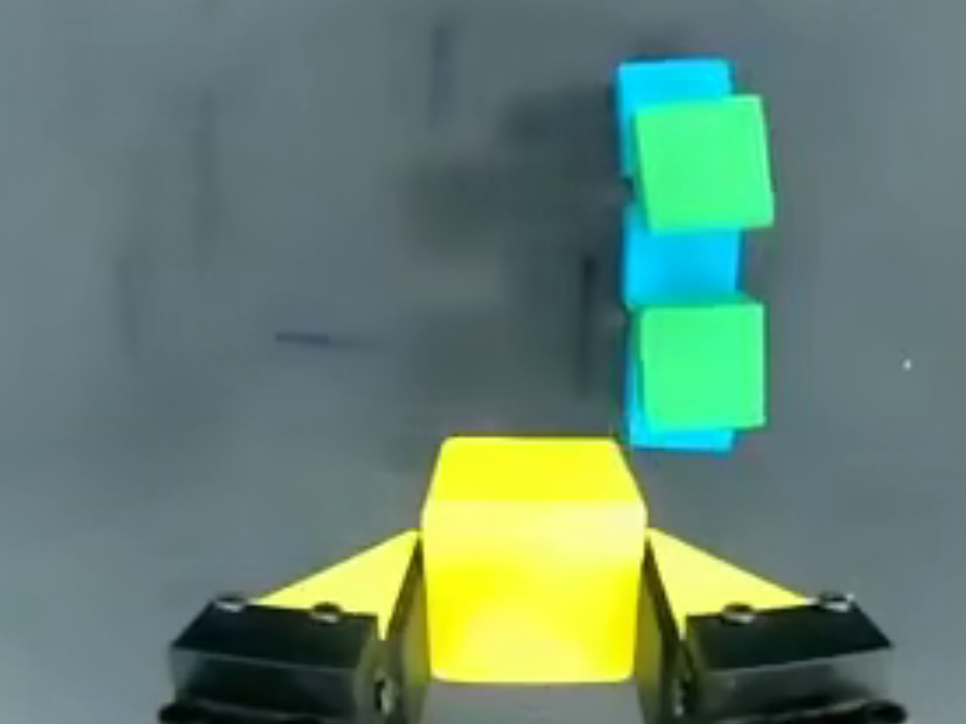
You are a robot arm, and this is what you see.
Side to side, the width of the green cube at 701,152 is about 3.1 cm.
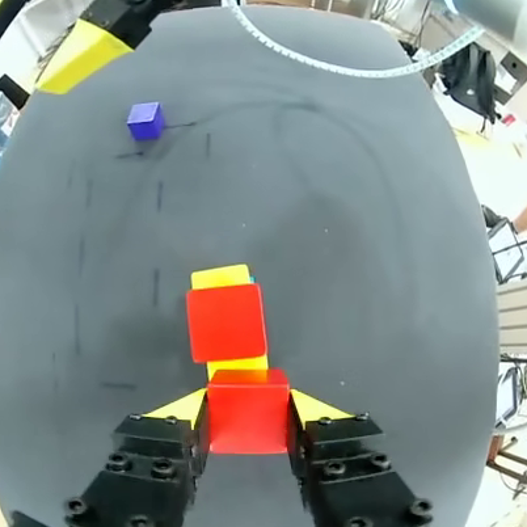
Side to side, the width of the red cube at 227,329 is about 3.0 cm.
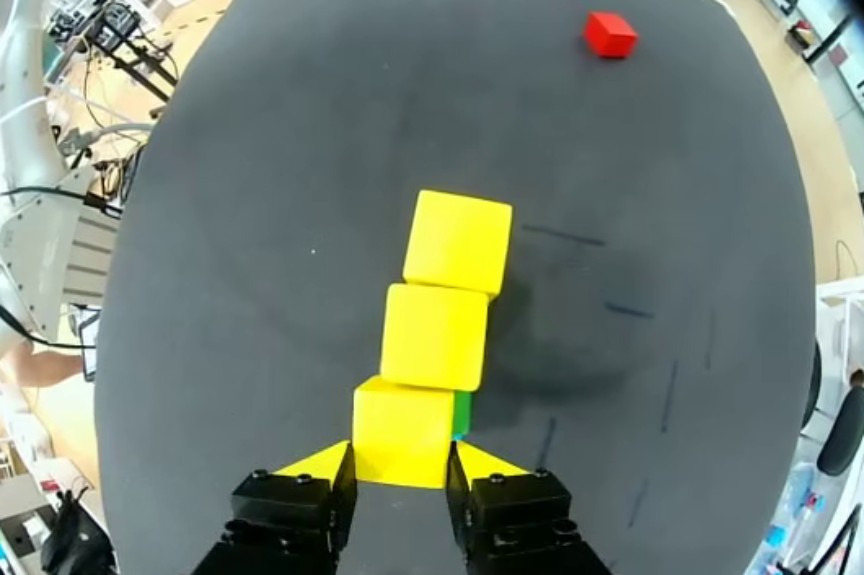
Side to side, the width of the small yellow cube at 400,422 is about 2.8 cm.
